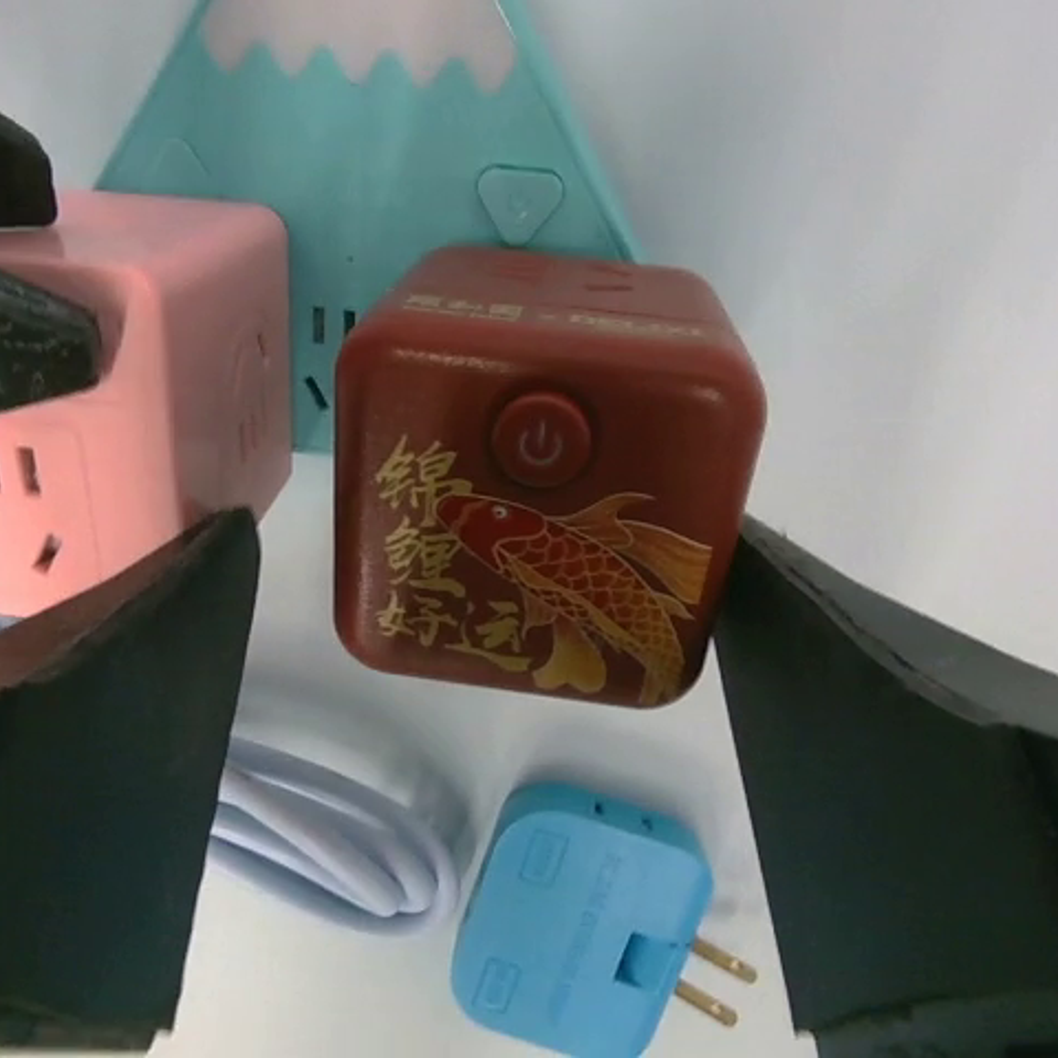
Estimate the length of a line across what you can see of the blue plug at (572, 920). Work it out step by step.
Real size ~ 5.2 cm
Edge pixels: (477, 887), (685, 960)
Size in the image = sqrt((685 - 477)**2 + (960 - 887)**2) = 220 px
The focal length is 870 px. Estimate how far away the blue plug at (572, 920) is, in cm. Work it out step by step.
Distance = focal length * real size / size in the image = 870 * 5.2 / 220 = 20.6 cm
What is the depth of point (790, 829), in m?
0.106
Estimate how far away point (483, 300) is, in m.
0.123
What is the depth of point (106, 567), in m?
0.133
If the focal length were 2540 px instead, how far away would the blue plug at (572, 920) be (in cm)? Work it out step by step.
Distance = focal length * real size / size in the image = 2540 * 5.2 / 220 = 60.0 cm
